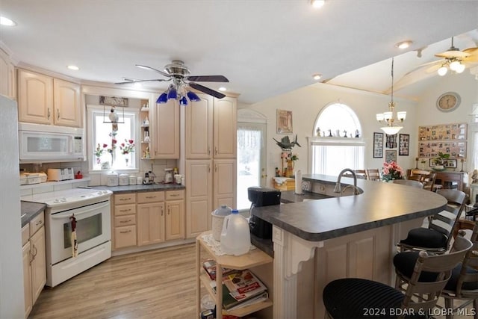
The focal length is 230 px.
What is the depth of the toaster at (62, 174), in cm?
304.1
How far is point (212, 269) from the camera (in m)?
1.58
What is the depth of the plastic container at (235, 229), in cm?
135.0
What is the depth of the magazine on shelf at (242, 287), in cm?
138.9
